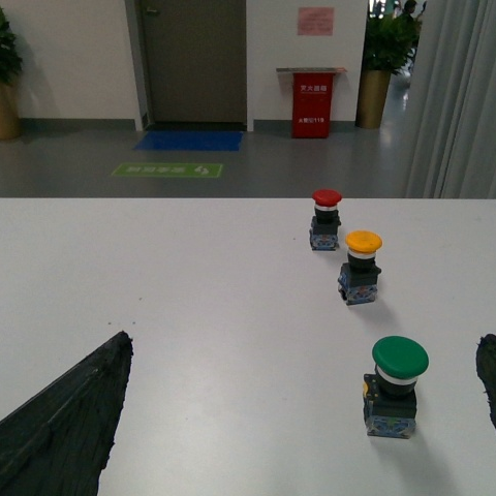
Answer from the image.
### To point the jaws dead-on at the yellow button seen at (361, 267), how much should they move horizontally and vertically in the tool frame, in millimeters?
90 to the right, then 152 down

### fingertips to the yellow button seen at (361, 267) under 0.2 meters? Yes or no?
no

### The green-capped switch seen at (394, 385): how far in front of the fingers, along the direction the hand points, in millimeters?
114

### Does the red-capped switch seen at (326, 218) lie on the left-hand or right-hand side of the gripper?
right

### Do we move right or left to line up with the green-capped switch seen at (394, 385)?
right

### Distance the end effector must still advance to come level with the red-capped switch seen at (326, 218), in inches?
15.7

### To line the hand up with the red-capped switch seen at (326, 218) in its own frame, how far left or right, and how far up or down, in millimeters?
70 to the right, then 155 down

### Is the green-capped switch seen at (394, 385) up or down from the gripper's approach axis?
down

